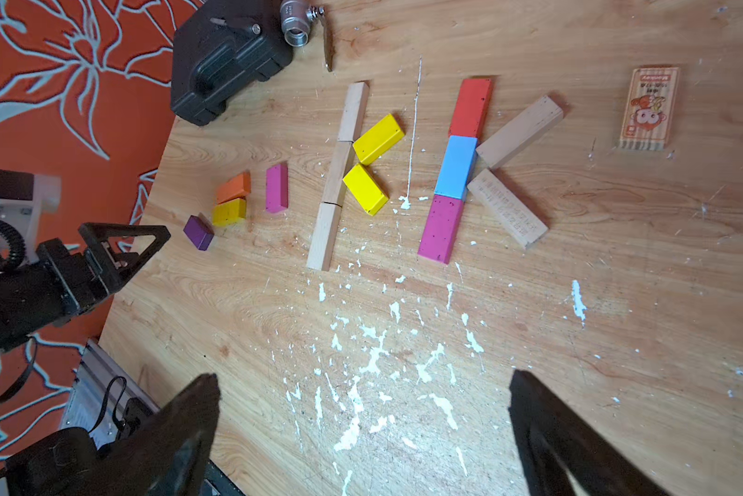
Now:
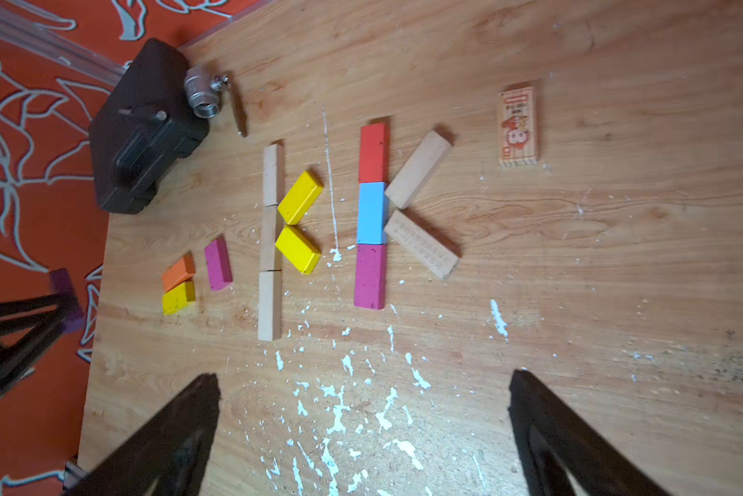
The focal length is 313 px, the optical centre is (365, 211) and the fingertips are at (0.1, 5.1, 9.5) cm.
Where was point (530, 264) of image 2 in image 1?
[629, 253]
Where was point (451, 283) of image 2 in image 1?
[530, 254]
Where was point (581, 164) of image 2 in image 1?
[717, 161]
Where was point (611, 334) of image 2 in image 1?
[712, 343]
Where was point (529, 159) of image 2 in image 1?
[656, 143]
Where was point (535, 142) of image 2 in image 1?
[667, 126]
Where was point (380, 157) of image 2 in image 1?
[478, 113]
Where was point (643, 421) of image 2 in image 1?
[731, 440]
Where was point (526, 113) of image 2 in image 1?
[664, 94]
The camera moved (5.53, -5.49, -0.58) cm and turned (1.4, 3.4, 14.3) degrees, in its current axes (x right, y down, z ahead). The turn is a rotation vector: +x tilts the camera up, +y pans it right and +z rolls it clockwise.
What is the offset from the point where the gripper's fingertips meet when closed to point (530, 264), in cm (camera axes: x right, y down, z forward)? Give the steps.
Same point in image 1: (629, 253)
Lens distortion: small
Corrected for the turn = (629, 253) rotated by (-1.4, -3.4, -14.3) degrees = (602, 197)
Parallax in x = 602 − 530 = 72 px
Pixels from centre = 602 − 365 = 237 px
Depth = (focal length × move right − pixels from centre × move ahead) ÷ parallax = (313 × 5.53 − 237 × (-0.58)) ÷ 72 = (1730.89 − (-137.46)) ÷ 72 = 1868.35 ÷ 72 = 25.9 cm
Right of the camera ≈ 13.7 cm
Down from the camera ≈ 4.1 cm
Offset = (right, down, depth) − fingertips = (13.7, 4.1, 25.9) − (0.1, 5.1, 9.5) = (13.6, -1.0, 16.4) cm
If I closed now, would that point be between the fingertips? no
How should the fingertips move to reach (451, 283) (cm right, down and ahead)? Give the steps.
Same point in image 1: (530, 254)
Lens distortion: small
Corrected for the turn = (530, 254) rotated by (-1.4, -3.4, -14.3) degrees = (514, 222)
Parallax in x = 514 − 451 = 63 px
Pixels from centre = 514 − 365 = 149 px
Depth = (focal length × move right − pixels from centre × move ahead) ÷ parallax = (313 × 5.53 − 149 × (-0.58)) ÷ 63 = (1730.89 − (-86.42)) ÷ 63 = 1817.31 ÷ 63 = 28.8 cm
Right of the camera ≈ 8.0 cm
Down from the camera ≈ 6.2 cm
Offset = (right, down, depth) − fingertips = (8.0, 6.2, 28.8) − (0.1, 5.1, 9.5) = (7.9, 1.1, 19.3) cm
If I closed now, would that point be between the fingertips? no
